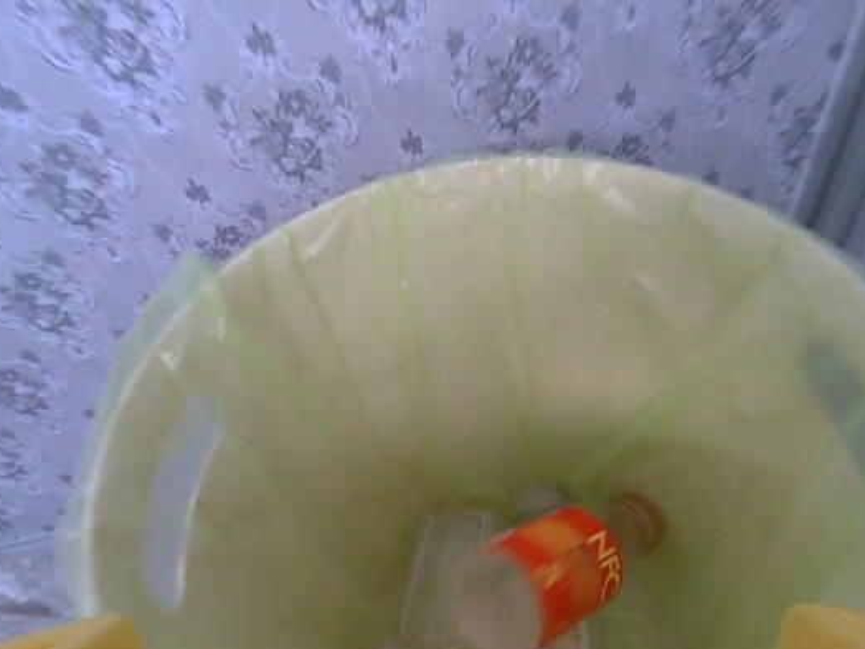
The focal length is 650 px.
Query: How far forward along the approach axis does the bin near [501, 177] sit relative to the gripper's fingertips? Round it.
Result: About 0.22 meters, forward only.
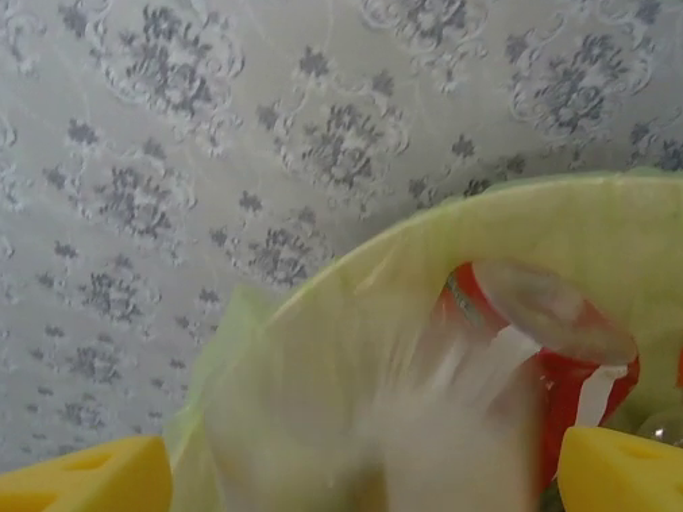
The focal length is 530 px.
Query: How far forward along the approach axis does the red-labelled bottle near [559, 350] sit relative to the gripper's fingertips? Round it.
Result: About 0.07 meters, forward only.
